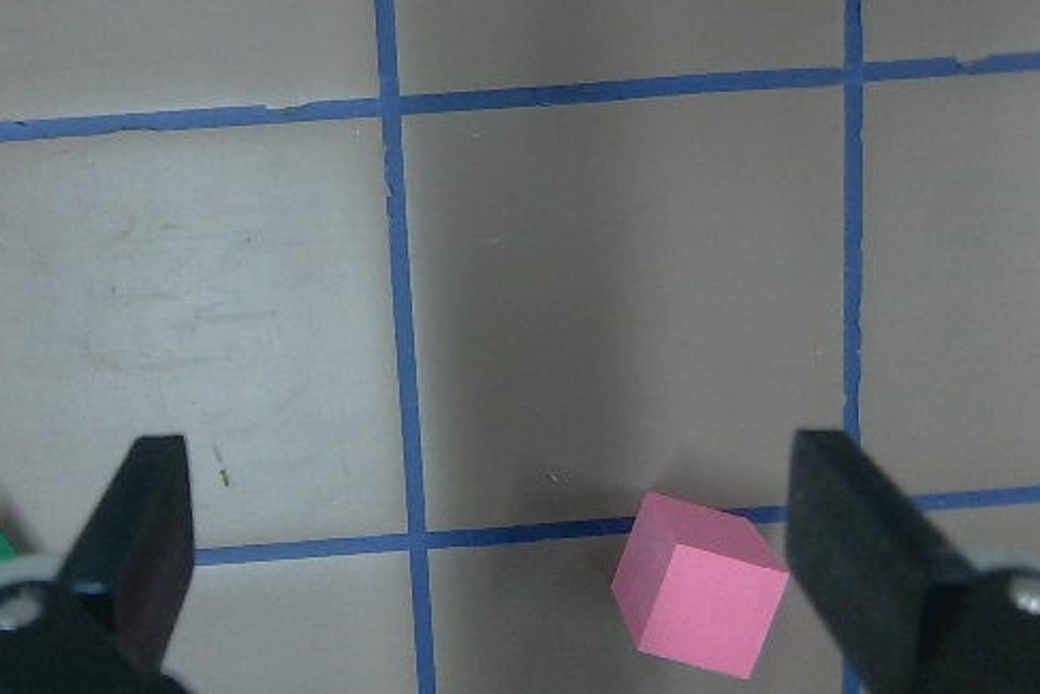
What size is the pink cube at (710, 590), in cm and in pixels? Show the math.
Real size ≈ 8.0 cm
Opposite edges: (622, 561), (776, 612)
Size in the image = √((776 − 622)² + (612 − 561)²) = 162 px
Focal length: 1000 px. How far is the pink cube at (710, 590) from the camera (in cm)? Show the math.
Distance = focal length × real size / size in the image = 1000 × 8.0 / 162 = 49.4 cm
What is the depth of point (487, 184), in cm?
51.5
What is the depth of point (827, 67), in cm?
51.0
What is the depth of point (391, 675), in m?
0.555
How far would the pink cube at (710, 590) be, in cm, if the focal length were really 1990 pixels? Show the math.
Distance = focal length × real size / size in the image = 1990 × 8.0 / 162 = 98.3 cm
